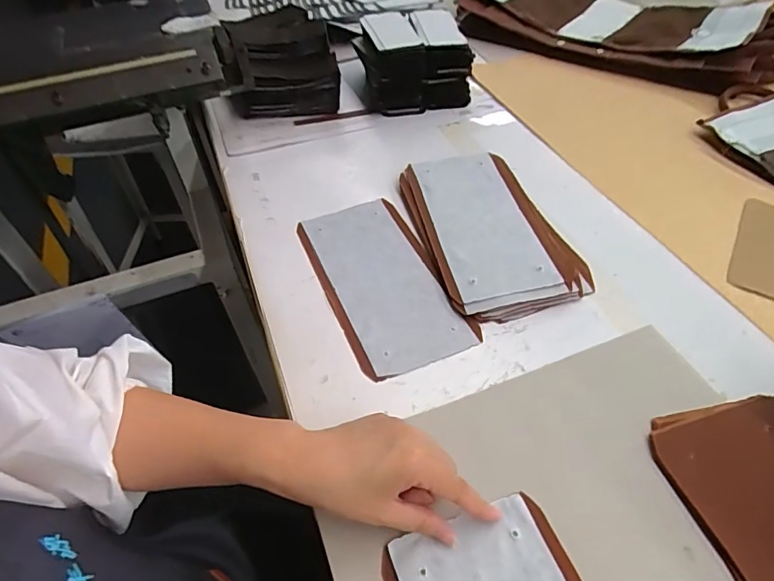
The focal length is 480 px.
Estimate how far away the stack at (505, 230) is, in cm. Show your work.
Endpoints: (453, 157), (530, 315)
Real span ≈ 21.1 cm
Apparent span = √((530 − 453)² + (315 − 157)²) = 176 px
Distance from the camera = focal length × real span ÷ apparent span = 480 × 21.1 ÷ 176 = 57.5 cm
